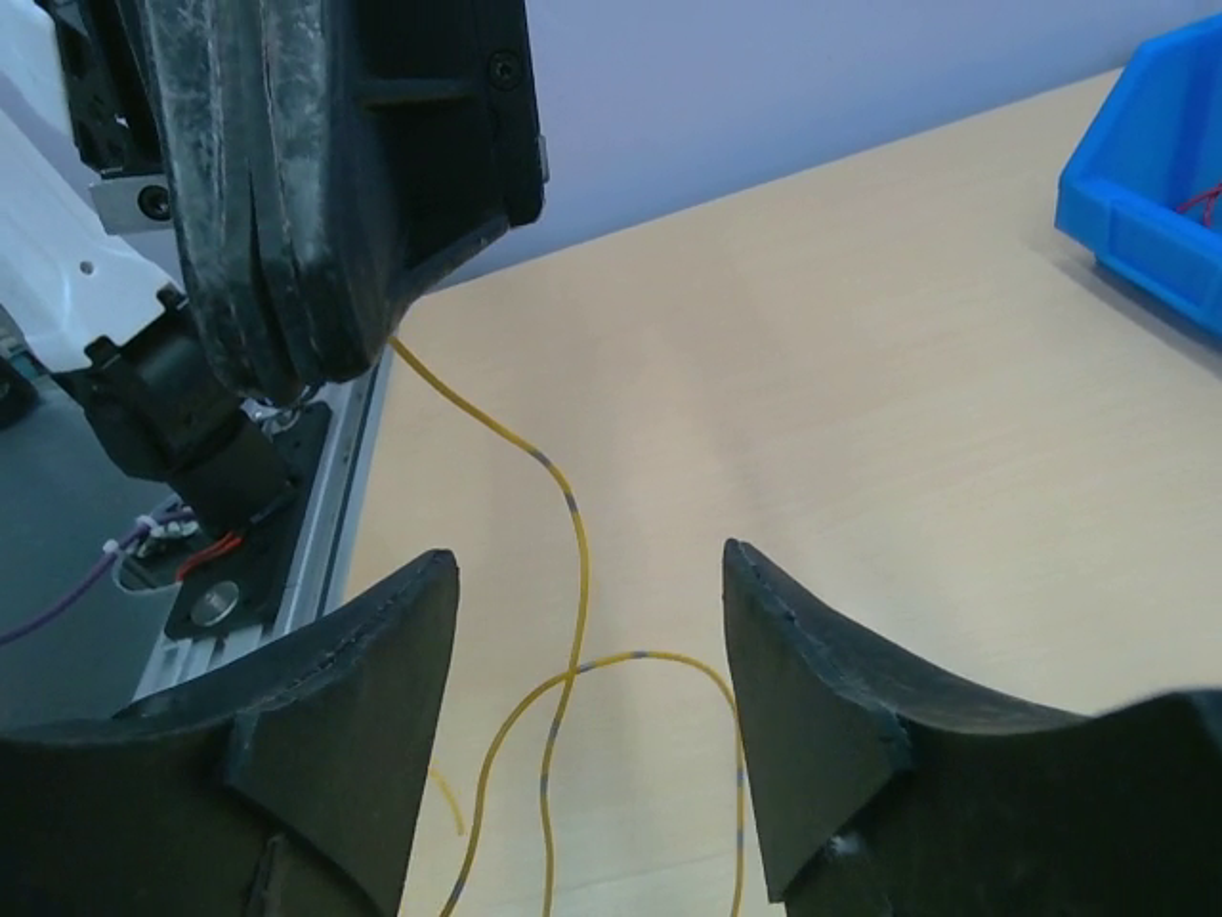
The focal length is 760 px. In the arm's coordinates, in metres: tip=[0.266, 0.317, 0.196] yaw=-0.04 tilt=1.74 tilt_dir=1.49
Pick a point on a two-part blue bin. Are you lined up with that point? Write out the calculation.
Two-part blue bin: pixel (1148, 153)
Going straight down, the gripper lands at: (588, 561)
Offset right in the picture ≈ 0.277 m
Offset up in the picture ≈ 0.308 m
Picture right, in the arm's axes = (cos(yaw), sin(yaw)) = (cos(-0.04), sin(-0.04)) = (0.999, -0.040)
Picture up, in the arm's axes = (-sin(yaw), cos(yaw)) = (0.040, 0.999)
Move = offset right · picture right + offset up · picture up = 0.277 · (0.999, -0.040) + 0.308 · (0.040, 0.999) = (0.289, 0.297) m
Goal = tip + move = (0.266, 0.317) + (0.289, 0.297) = (0.555, 0.614) m
Distance to move = √(0.289² + 0.297²) = 0.414 m
Lined up (within 0.02 m)? 0.414 ≥ 0.02, so no
